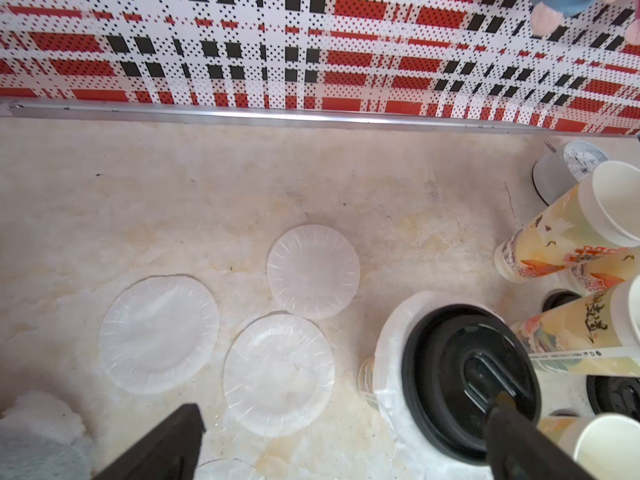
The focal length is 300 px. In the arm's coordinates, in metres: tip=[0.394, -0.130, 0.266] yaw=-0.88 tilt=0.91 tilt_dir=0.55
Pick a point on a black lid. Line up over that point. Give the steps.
Black lid: at (464, 361)
Going straight down, the gripper lands at: (299, 403)
Error right in the image ≈ 0.087 m
Error up in the image ≈ 0.024 m
Image right, in the arm's axes = (cos(yaw), sin(yaw)) = (cos(-0.88), sin(-0.88)) = (0.637, -0.771)
Image up, in the arm's axes = (-sin(yaw), cos(yaw)) = (0.771, 0.637)
Move = error right * image right + error up * image up = 0.087 * (0.637, -0.771) + 0.024 * (0.771, 0.637) = (0.074, -0.052) m
Goal = tip + move = (0.394, -0.130) + (0.074, -0.052) = (0.468, -0.182) m
Distance to move = sqrt(0.074^2 + (-0.052)^2) = 0.090 m
Already lined up (within 0.02 m)? 0.090 >= 0.02, so no
